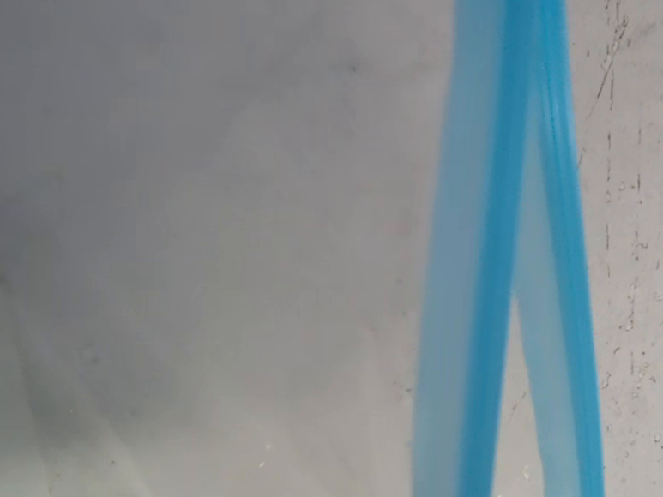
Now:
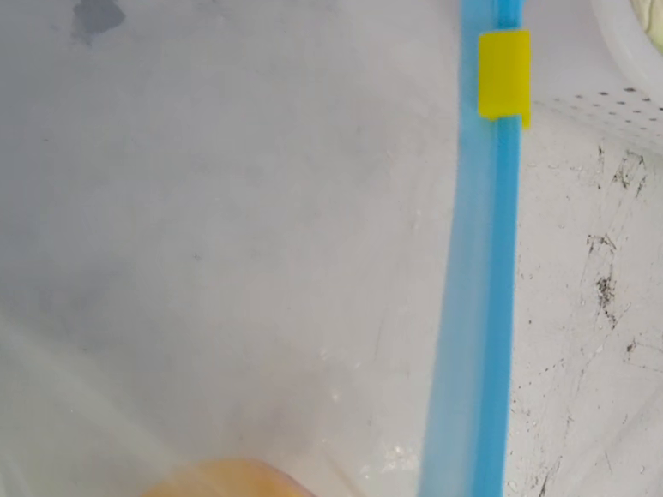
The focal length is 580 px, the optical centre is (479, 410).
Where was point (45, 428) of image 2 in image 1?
[184, 284]
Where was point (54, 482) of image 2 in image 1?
[197, 351]
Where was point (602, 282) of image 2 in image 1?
out of view
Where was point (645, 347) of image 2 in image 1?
out of view
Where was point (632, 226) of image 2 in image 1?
out of view
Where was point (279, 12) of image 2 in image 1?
out of view
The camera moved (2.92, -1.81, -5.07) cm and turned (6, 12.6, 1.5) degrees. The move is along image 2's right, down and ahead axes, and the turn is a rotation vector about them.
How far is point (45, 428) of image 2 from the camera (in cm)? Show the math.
Match in image 1: (184, 284)
Lens distortion: small, but non-square pixels can throw off triangulation
Estimated depth ≈ 17.9 cm
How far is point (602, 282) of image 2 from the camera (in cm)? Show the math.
Match in image 1: out of view, so can't triangulate
Estimated depth ≈ 32.0 cm
